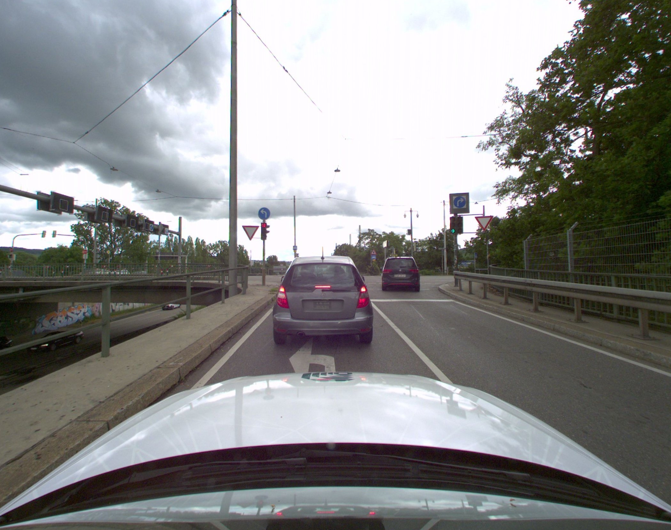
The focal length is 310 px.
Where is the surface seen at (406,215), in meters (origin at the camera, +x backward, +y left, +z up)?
(-29.66, -6.67, 4.64)

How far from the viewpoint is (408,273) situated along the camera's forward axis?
14.0 metres

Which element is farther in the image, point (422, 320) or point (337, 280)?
point (422, 320)

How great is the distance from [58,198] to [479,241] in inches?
1882

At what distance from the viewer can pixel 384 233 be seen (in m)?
60.7

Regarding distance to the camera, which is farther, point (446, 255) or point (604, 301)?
point (446, 255)

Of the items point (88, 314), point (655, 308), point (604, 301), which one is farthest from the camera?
point (88, 314)

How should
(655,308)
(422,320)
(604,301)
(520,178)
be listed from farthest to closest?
(520,178), (422,320), (604,301), (655,308)

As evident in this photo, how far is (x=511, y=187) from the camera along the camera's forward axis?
20052 millimetres

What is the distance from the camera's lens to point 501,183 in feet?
63.7

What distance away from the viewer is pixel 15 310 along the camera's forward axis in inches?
1289

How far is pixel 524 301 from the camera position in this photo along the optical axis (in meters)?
9.83

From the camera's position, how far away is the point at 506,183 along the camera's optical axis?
19103mm

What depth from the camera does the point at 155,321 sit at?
44212 mm

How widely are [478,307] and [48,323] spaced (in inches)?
1918

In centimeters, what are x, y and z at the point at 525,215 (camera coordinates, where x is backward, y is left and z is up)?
(-1730, -1031, 268)

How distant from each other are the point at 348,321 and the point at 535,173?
13896 millimetres

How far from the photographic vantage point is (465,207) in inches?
607

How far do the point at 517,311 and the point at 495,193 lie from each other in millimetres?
14545

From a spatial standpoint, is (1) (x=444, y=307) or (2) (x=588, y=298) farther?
(1) (x=444, y=307)

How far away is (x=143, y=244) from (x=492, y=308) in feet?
286

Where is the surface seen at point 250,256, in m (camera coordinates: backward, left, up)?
(-40.66, 11.31, 1.16)

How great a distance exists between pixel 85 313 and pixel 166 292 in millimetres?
37368
